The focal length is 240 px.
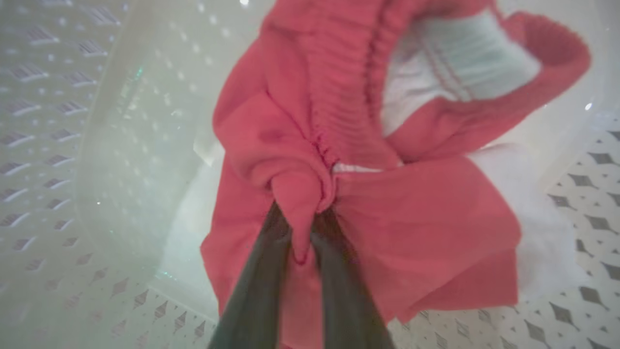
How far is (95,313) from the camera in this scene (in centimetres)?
11.9

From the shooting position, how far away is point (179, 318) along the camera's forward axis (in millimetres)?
143

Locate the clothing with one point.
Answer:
(368,209)

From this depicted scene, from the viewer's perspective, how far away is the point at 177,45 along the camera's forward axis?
0.092 m

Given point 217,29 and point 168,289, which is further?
point 168,289

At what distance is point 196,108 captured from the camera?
109mm

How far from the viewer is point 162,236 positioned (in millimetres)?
129

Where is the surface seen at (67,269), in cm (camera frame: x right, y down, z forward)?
(-11.7, 5.0, 10.9)

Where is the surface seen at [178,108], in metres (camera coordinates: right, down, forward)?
(-0.058, -0.026, 0.106)

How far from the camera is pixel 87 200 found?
0.350 feet

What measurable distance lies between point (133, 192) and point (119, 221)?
0.063ft

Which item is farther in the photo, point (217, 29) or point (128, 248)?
point (128, 248)

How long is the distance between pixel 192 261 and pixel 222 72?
107 millimetres

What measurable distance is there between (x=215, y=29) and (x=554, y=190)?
173 millimetres

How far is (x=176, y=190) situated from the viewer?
4.86 inches

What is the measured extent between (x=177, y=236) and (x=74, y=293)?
0.055 m

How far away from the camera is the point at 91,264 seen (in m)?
0.120

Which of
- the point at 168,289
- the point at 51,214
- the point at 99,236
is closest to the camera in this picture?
the point at 51,214
